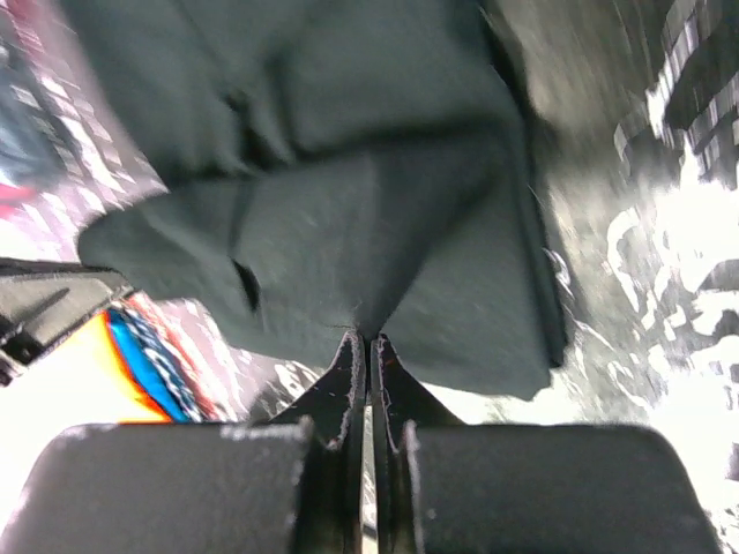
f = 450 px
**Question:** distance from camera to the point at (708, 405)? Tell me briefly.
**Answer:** 0.183 m or so.

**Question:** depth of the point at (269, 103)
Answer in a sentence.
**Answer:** The camera is 0.220 m from the point at (269, 103).

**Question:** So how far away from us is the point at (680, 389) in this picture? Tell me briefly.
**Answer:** 0.187 m.

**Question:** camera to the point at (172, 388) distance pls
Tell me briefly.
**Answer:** Depth: 0.624 m.

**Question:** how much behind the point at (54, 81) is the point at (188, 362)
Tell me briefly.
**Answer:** About 0.174 m further away.

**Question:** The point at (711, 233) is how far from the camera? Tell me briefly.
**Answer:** Maybe 0.150 m.

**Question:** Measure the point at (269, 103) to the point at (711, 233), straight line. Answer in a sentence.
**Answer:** My estimate is 0.192 m.

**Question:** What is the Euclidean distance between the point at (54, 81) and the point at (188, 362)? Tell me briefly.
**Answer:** 0.308 m or so.

